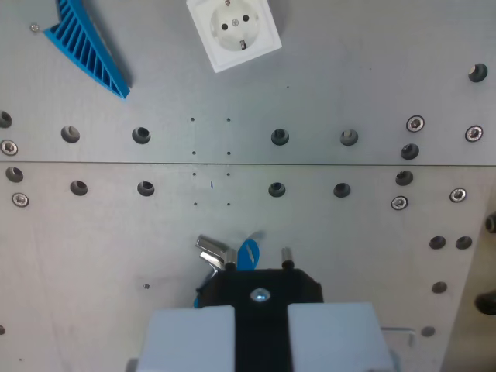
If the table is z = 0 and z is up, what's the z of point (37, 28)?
Around 1.7 inches.
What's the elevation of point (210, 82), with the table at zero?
Around 0.0 inches.
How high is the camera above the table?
Around 17.7 inches.
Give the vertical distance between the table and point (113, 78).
Around 1.3 inches.
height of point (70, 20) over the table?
Around 1.0 inches.
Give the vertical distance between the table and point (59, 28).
Around 1.2 inches.
